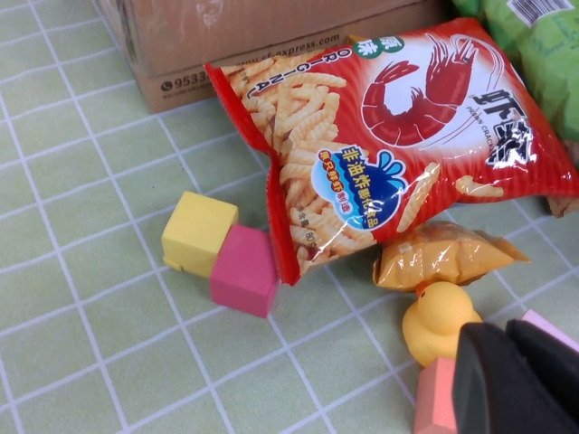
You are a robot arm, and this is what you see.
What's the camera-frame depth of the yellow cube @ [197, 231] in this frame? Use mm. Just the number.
323
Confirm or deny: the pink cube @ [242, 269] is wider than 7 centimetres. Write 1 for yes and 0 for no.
0
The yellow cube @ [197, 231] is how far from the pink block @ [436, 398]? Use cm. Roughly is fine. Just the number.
16
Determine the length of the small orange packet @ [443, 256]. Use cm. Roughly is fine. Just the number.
8
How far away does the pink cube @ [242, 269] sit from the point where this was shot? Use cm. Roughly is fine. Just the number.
31
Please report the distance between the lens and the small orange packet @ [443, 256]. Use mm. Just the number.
324
